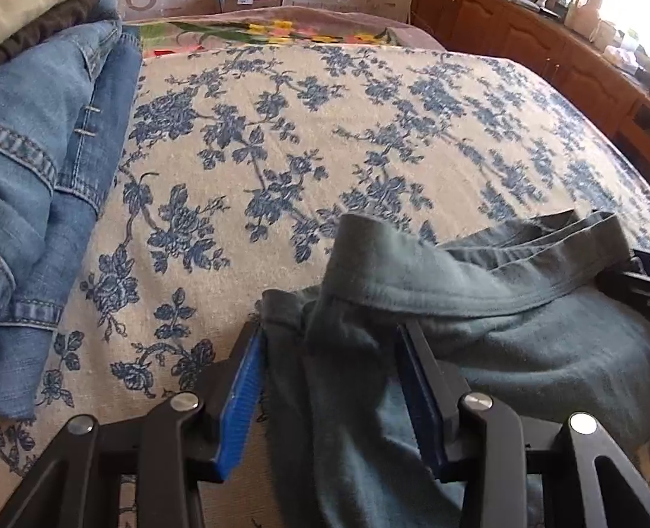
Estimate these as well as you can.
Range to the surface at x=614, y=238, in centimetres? 16.9 cm.
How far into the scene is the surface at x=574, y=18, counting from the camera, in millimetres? 1115 mm.
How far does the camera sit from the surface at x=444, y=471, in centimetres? 6.3 cm.
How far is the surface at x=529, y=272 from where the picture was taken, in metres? 0.169 m.
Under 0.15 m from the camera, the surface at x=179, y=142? No.
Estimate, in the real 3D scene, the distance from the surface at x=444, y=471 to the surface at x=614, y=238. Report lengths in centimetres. 19.2 cm.
